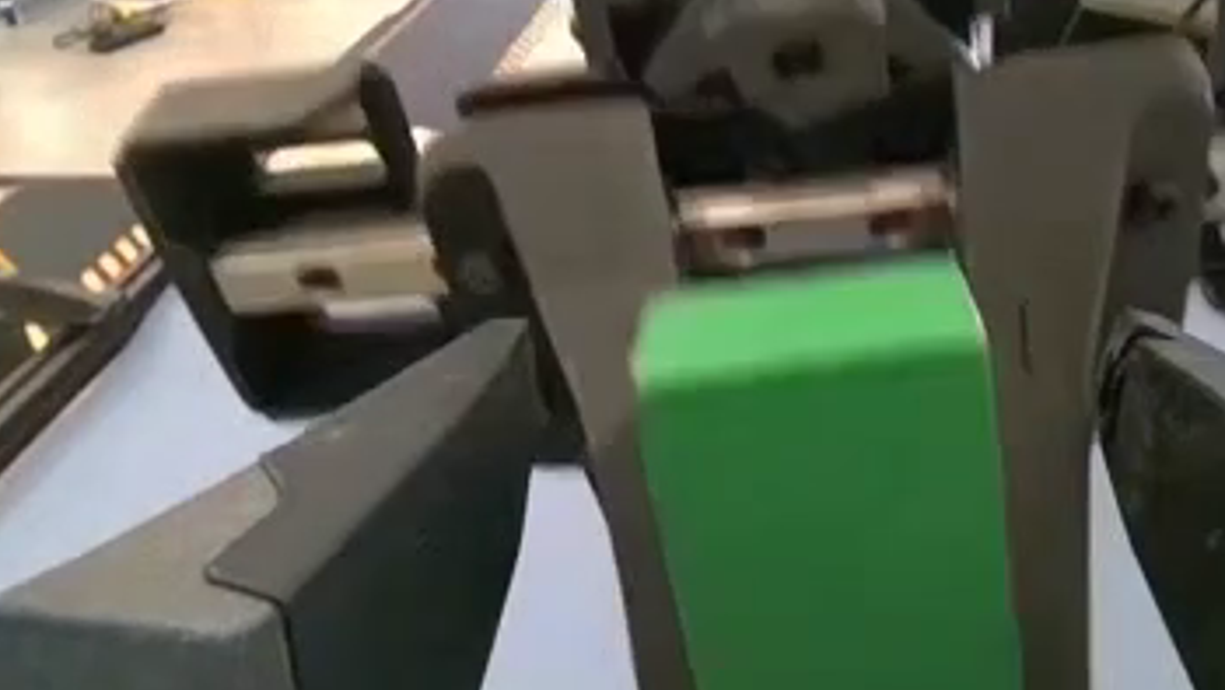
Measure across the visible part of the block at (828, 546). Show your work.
True size ≈ 3.0 cm
Edge pixels: (666, 564), (1003, 528)
Apparent size = √((1003 − 666)² + (564 − 528)²) = 339 px
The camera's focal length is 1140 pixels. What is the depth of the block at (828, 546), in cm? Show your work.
Depth = focal length × true size / apparent size = 1140 × 3.0 / 339 = 10.1 cm
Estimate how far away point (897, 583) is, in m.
0.101
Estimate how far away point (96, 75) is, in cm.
356.9
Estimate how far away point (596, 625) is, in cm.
38.1
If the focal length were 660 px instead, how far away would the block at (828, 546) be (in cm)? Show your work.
Depth = focal length × true size / apparent size = 660 × 3.0 / 339 = 5.8 cm
